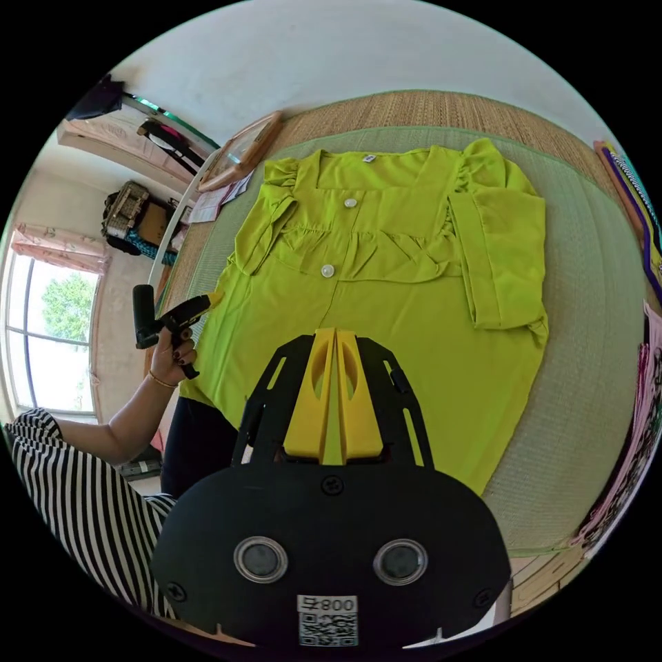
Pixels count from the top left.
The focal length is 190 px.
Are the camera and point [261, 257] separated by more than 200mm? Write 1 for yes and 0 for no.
1
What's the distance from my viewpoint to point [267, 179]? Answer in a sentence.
From where the picture was taken, point [267, 179] is about 362mm away.
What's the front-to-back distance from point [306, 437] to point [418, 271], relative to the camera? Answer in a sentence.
Measured from the camera, point [418, 271] sits behind point [306, 437] by 174mm.
